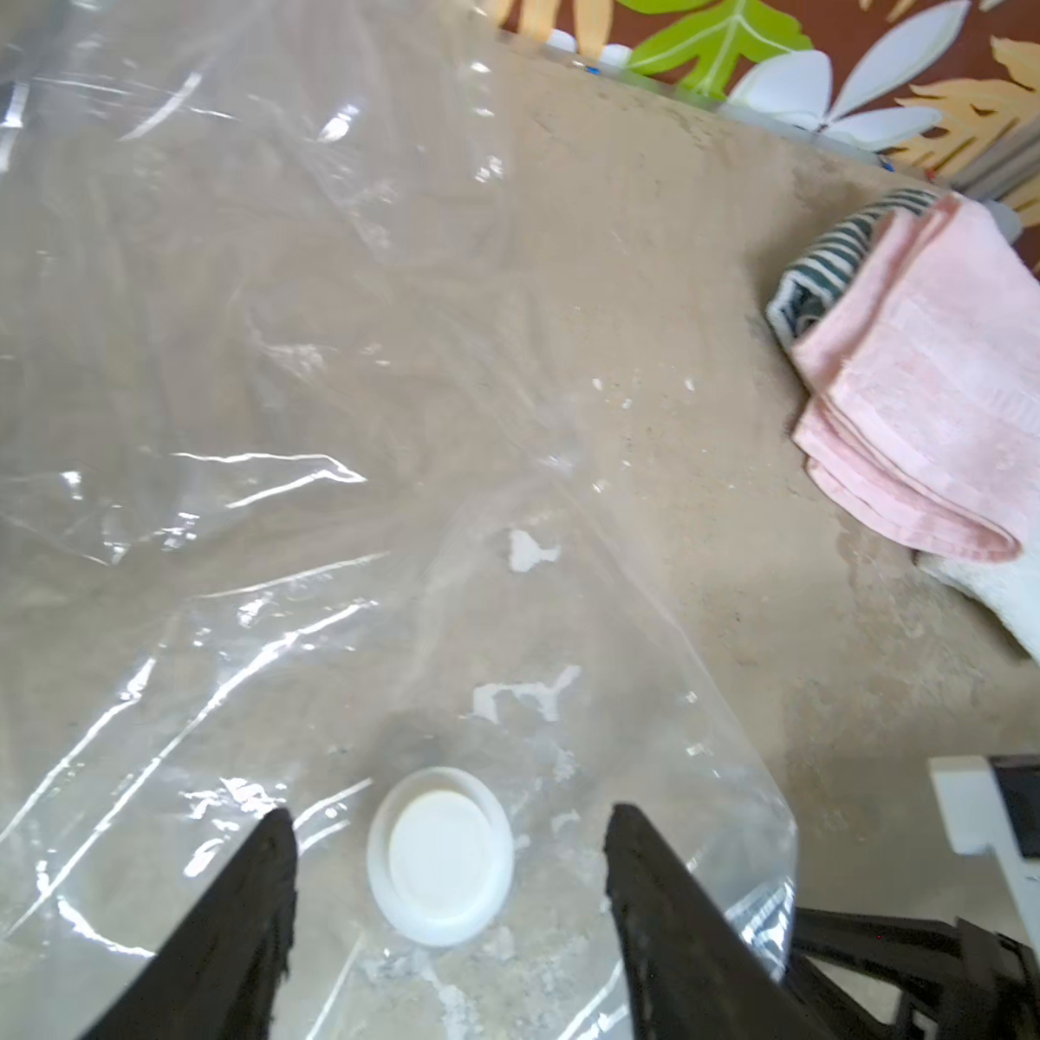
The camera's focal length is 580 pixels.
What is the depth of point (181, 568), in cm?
23.9
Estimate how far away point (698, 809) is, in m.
0.299
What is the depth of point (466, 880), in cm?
23.5
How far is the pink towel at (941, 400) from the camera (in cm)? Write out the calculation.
Actual size ≈ 19.3 cm
Edges: (857, 517), (1032, 276)
Size in the image = sqrt((1032 - 857)^2 + (517 - 276)^2) = 298 px
Depth = focal length * actual size / size in the image = 580 * 19.3 / 298 = 37.6 cm
